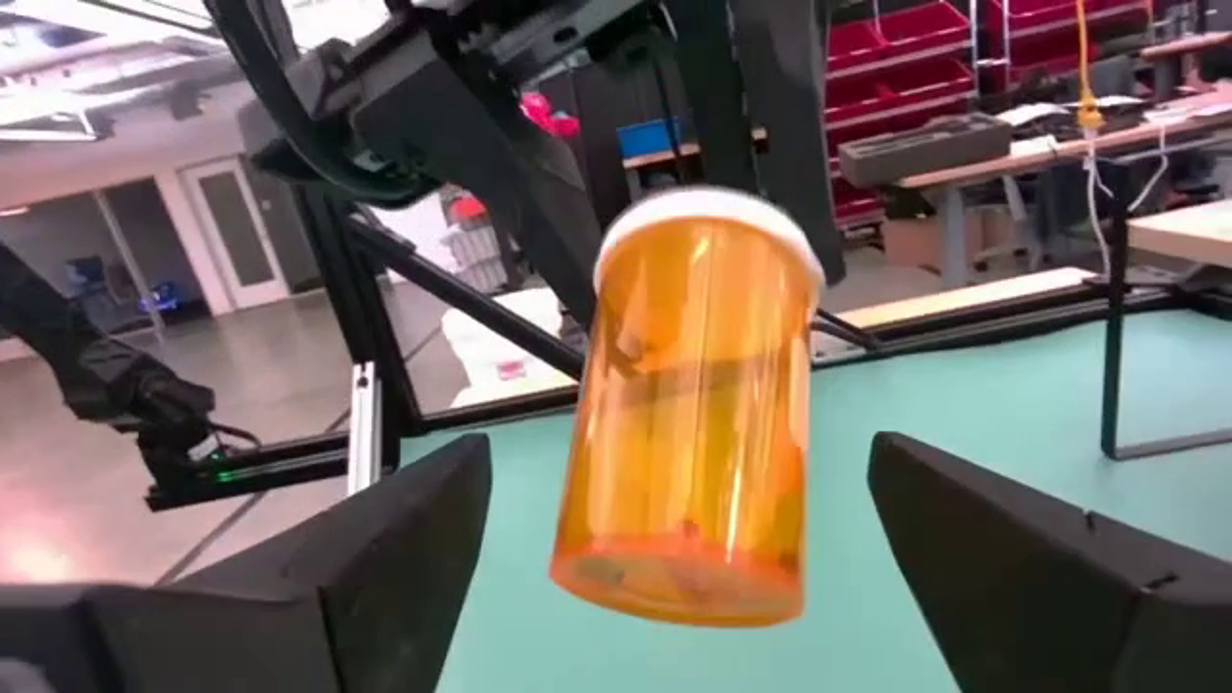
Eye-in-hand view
Is the orange bottle narrower than a width of 90 mm?
1. Yes 2. No
1

To drag the white cap at 699,201 across to the orange bottle, does it go up or down in the image?
1. up 2. down
2

